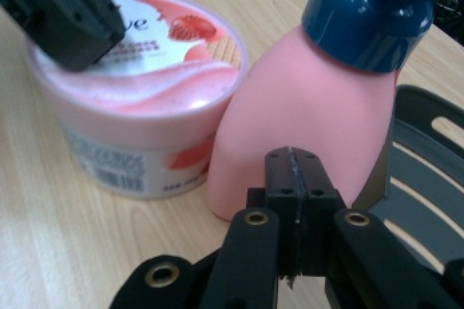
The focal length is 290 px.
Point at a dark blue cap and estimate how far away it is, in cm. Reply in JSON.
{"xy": [364, 26], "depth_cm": 8.0}
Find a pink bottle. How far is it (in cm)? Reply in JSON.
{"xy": [304, 114], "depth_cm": 9.6}
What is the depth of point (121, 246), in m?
0.148
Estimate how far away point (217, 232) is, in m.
0.165
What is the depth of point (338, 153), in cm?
10.2
